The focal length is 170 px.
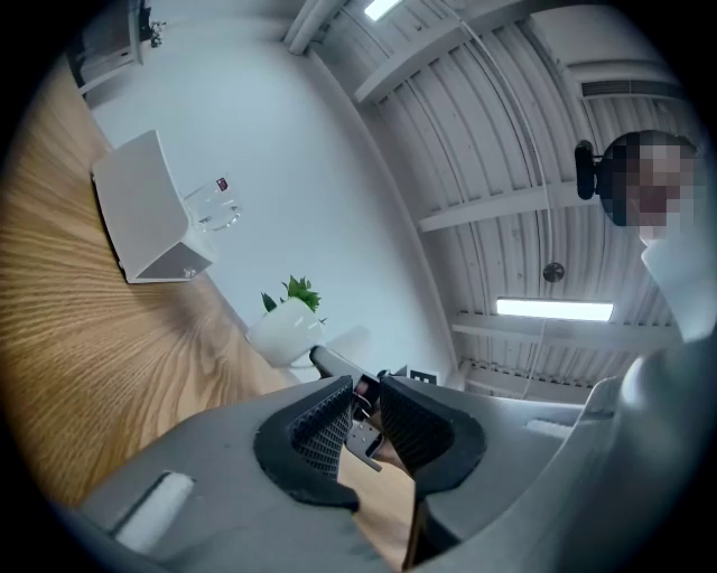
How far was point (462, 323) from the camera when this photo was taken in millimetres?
2438

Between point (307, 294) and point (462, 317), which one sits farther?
point (462, 317)

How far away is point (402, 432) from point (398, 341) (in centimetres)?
194.0

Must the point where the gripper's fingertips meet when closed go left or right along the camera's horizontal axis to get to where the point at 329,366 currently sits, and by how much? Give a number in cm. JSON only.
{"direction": "left", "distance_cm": 5.2}

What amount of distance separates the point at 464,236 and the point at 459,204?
16.39 inches

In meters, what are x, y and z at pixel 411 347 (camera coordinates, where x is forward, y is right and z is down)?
(2.046, 0.629, 0.765)

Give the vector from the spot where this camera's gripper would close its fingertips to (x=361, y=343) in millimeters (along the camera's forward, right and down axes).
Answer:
(568, -12, 175)

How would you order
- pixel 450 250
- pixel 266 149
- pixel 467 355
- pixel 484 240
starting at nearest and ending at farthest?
pixel 266 149, pixel 484 240, pixel 450 250, pixel 467 355

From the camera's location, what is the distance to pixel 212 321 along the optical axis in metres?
0.269

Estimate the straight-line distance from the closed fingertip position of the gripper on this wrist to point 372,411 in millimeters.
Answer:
138

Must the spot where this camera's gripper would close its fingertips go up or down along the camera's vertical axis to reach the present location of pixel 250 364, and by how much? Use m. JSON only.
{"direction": "down", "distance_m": 0.112}

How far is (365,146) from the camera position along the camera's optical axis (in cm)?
155.4

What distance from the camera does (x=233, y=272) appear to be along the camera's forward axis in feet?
3.204

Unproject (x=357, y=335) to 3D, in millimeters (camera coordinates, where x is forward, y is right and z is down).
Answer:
(701, -18, 202)

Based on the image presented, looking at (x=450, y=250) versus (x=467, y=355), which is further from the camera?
(x=467, y=355)

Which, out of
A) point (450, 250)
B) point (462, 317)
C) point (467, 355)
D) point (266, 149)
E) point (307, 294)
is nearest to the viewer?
point (307, 294)

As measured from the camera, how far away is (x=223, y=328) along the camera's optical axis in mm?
310

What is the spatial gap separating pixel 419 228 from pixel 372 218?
66.1 centimetres

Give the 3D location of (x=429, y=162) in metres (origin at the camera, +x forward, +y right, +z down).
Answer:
(1.642, 0.786, -1.462)

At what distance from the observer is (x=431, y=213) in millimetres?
1962

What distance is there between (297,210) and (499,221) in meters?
2.053

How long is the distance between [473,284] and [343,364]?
2549 millimetres

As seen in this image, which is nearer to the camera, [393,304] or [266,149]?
[266,149]

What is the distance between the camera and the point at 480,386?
2644 millimetres

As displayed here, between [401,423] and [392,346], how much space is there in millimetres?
1891

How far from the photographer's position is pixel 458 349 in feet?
9.001

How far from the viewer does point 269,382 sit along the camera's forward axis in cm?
33.2
